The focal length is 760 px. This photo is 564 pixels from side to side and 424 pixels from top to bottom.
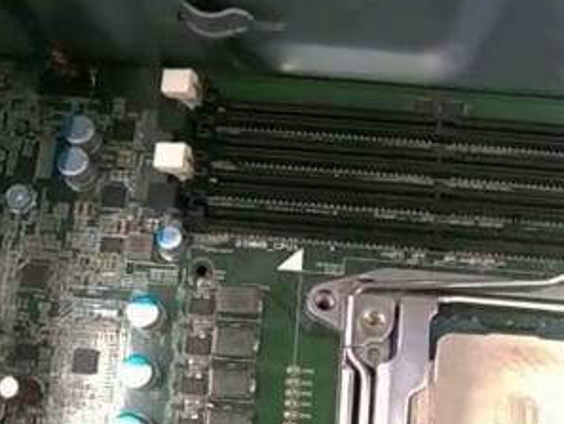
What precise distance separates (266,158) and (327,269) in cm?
3.3

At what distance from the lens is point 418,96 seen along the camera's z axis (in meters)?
0.209

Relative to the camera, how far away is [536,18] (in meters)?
0.182

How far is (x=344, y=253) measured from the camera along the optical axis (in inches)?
7.72

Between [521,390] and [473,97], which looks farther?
[473,97]

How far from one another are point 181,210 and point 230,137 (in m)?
0.027

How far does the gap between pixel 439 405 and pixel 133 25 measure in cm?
12.3

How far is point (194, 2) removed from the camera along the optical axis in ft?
0.626

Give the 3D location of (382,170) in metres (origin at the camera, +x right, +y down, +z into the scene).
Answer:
(0.027, -0.011, 0.202)

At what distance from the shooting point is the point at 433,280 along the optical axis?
0.630ft

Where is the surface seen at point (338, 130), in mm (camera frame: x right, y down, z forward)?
(15, -21, 205)

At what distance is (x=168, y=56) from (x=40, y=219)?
0.056 meters

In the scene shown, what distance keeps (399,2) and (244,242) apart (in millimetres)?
70

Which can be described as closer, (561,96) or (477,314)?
(477,314)

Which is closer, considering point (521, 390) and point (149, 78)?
point (521, 390)

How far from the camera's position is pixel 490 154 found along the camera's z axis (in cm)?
20.3

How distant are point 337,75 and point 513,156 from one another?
0.053m

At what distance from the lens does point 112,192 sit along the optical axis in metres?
0.201

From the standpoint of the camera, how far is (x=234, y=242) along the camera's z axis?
0.647 ft

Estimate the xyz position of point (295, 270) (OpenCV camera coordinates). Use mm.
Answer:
(3, 15, 195)

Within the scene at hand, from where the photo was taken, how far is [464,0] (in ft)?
0.600
